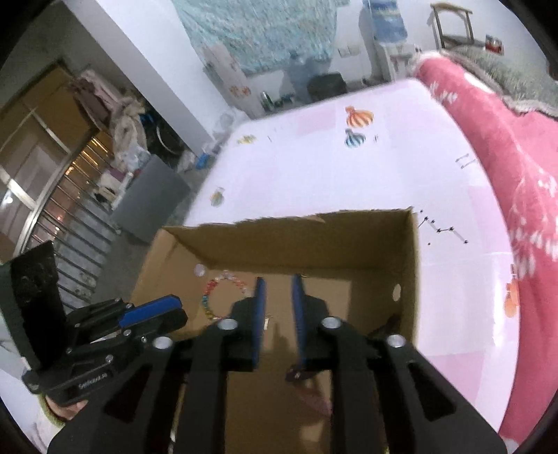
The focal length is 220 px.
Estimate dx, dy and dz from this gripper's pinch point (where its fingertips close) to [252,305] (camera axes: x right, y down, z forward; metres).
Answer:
(-0.012, -0.003, -0.038)

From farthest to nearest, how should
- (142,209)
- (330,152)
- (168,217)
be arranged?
(168,217)
(142,209)
(330,152)

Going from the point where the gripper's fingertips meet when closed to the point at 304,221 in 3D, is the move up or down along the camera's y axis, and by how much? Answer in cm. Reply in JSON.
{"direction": "up", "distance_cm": 4.3}

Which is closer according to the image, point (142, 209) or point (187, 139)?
point (142, 209)

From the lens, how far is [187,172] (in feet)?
5.736

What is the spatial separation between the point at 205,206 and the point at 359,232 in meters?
0.355

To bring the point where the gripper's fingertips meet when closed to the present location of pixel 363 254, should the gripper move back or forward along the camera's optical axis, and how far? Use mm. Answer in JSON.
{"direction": "forward", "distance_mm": 64}

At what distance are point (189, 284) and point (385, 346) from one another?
11.62 inches

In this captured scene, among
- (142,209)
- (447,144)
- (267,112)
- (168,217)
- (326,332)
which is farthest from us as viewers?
(267,112)

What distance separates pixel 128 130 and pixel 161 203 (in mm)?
799

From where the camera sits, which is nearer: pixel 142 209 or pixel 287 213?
pixel 287 213

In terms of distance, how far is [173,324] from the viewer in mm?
136

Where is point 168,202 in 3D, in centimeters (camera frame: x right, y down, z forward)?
(-80.3, -20.9, 143.9)

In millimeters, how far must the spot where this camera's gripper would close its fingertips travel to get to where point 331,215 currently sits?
68

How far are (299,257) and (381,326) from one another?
0.388 ft

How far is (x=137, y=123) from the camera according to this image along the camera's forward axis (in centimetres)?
140.1

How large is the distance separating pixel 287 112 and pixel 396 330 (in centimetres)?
55.0

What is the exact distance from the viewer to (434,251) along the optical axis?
0.192 meters

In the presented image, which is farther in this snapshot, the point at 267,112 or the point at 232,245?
the point at 267,112

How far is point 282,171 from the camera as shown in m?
0.390

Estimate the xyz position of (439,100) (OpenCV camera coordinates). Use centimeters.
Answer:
(33.7, -26.8, 28.4)

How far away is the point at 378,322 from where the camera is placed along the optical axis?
0.188m

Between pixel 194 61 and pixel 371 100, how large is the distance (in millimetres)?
1736

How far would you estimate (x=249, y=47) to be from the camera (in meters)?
1.278

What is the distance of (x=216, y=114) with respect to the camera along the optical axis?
63.49 inches

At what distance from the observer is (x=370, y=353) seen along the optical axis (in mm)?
62

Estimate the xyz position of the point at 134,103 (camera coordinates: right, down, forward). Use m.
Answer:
(-1.243, -1.107, 1.322)
